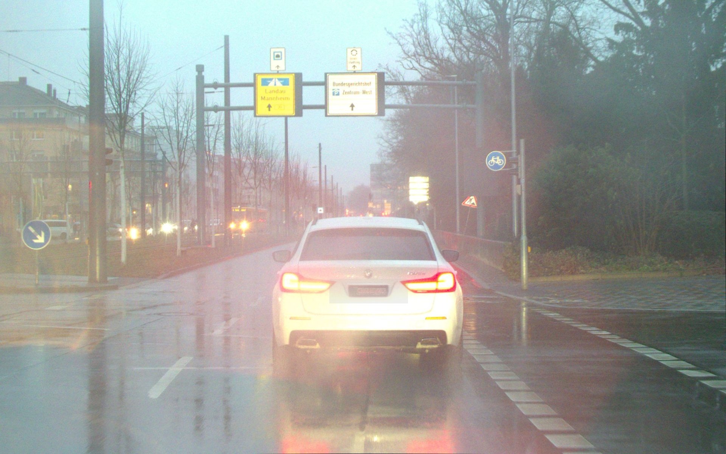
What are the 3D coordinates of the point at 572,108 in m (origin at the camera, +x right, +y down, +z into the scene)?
(6.63, -3.56, 40.58)

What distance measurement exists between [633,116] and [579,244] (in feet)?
27.1

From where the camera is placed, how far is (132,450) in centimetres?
2630

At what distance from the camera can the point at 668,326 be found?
1359 inches

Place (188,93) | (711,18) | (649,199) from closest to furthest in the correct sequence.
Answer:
(649,199), (711,18), (188,93)

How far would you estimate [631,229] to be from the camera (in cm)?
3701

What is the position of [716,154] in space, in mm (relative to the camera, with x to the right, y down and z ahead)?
(12135, -2317, 44200)

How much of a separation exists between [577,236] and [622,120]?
22.8 ft

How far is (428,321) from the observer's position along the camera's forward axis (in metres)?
11.4

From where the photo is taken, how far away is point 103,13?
2991cm

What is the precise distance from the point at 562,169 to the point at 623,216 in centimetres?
209

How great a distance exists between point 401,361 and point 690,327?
24.2 metres

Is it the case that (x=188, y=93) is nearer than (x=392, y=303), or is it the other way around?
(x=392, y=303)

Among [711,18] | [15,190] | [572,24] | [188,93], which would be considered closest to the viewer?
[15,190]

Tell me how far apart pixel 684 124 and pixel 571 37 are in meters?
5.78

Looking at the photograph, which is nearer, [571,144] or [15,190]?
[15,190]

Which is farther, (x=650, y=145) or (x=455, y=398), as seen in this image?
(x=650, y=145)

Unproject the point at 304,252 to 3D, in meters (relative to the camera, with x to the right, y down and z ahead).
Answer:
(-0.50, 0.27, 11.54)

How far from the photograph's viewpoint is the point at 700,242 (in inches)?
1333

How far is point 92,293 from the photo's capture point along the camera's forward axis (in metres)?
26.4

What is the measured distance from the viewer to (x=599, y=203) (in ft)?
114

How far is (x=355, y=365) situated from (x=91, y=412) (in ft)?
52.5

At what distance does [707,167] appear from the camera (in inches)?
1741
